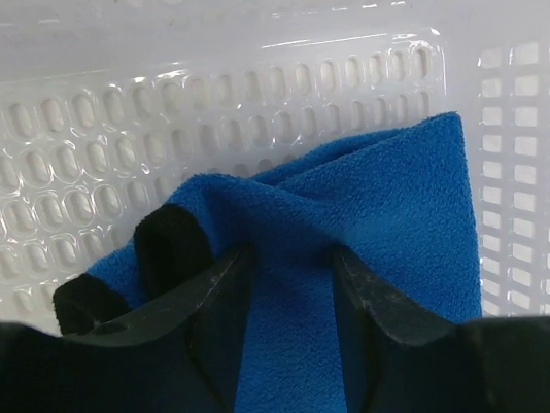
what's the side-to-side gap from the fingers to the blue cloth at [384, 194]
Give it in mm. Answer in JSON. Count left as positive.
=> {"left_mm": -32}
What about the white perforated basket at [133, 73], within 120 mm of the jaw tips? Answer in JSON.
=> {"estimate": true}
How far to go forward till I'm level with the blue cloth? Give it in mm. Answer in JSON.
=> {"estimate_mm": 8}
